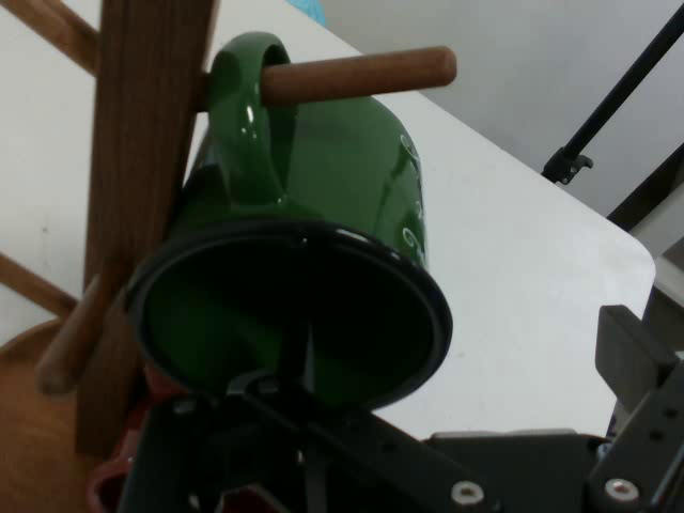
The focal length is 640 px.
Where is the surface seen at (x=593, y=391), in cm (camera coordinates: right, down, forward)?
(18.0, 9.8, 46.7)

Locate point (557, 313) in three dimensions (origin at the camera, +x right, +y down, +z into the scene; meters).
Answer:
(0.167, 0.045, 0.504)

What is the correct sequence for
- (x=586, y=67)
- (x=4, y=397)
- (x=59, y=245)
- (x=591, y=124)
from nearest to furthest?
(x=4, y=397) < (x=59, y=245) < (x=591, y=124) < (x=586, y=67)

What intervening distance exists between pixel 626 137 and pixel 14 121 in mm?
776

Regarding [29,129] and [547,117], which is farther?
[547,117]

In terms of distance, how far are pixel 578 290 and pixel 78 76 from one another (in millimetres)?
423

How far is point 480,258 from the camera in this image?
514 mm

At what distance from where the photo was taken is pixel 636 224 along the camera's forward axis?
108.9 centimetres

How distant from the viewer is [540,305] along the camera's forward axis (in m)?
0.504

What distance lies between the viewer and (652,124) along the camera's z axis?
2.885 feet

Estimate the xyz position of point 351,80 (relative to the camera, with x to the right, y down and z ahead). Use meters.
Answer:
(0.002, -0.040, 0.146)

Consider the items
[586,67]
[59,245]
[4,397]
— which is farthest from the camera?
[586,67]

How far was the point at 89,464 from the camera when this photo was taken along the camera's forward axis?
1.037 feet

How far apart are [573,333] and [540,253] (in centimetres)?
7.6

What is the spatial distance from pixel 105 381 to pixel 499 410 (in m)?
0.268

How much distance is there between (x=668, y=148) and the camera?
895mm

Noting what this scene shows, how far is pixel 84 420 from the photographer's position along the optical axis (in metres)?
0.291

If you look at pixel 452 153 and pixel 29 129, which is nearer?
pixel 29 129

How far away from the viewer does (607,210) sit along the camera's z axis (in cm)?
101.3

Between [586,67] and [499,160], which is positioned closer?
[499,160]

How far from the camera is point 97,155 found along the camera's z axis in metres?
0.168

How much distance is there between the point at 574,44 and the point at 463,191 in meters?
0.420

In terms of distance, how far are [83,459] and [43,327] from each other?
0.254 feet
